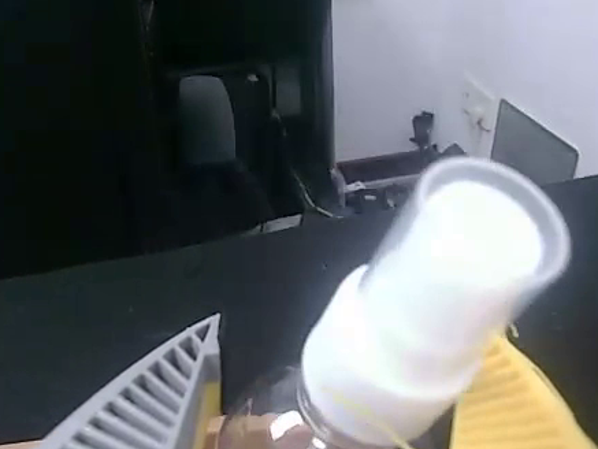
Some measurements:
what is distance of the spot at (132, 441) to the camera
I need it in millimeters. 91 mm
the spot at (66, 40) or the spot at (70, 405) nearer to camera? the spot at (70, 405)
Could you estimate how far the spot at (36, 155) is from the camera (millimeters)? 521 mm
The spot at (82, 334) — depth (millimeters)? 303 mm
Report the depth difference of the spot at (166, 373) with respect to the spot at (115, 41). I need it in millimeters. -400 mm
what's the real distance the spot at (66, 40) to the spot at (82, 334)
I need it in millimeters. 287 mm
